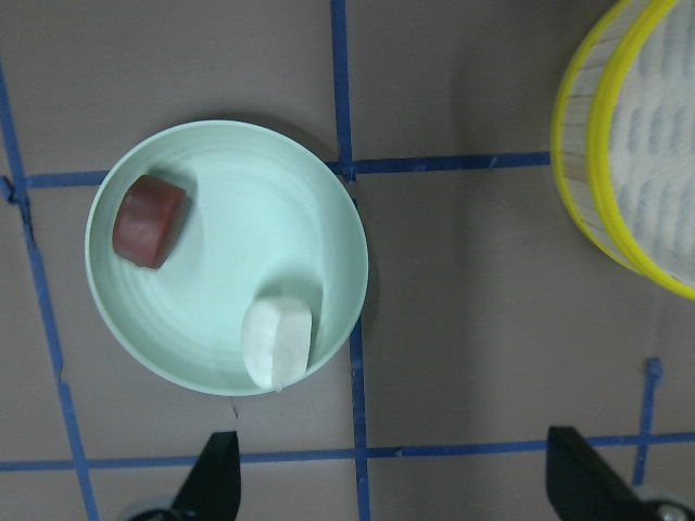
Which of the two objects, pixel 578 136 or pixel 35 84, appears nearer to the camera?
pixel 578 136

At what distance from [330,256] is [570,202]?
177 millimetres

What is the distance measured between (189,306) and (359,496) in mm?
226

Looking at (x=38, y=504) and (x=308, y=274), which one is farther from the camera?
(x=38, y=504)

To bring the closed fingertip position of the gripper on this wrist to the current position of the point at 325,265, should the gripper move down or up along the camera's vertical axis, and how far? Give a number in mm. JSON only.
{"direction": "up", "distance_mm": 55}

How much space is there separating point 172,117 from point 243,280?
0.13 m

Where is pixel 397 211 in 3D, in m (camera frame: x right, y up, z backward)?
(0.036, 0.038, -0.376)

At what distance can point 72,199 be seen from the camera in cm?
37.4

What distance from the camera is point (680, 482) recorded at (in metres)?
0.45

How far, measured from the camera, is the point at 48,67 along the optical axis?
348 mm

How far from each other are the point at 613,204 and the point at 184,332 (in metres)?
0.32

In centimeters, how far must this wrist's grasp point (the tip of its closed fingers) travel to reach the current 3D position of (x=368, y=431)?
28.3

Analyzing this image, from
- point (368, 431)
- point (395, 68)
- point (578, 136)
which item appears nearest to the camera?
point (578, 136)

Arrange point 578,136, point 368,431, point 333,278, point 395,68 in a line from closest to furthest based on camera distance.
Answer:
point 578,136 → point 395,68 → point 333,278 → point 368,431

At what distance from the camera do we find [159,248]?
344mm

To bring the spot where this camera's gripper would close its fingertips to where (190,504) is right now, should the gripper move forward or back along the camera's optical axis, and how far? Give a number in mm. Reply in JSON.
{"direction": "back", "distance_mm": 50}

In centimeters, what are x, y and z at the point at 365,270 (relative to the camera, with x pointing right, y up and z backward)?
(1.1, -0.6, -36.3)

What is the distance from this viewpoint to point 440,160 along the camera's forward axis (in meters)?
0.36

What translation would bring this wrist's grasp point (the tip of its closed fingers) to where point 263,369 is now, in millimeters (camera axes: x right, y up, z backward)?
(-75, -20, -204)

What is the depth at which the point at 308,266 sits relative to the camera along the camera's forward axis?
15.15 inches

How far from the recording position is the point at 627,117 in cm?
32.1

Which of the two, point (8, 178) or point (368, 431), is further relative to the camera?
point (368, 431)

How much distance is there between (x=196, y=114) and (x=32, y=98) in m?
0.12

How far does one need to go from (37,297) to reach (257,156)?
0.21 metres

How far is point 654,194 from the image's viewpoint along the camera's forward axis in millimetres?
337

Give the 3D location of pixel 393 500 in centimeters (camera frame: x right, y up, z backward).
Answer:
(3.9, -21.3, -44.9)

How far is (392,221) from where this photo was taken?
379 millimetres
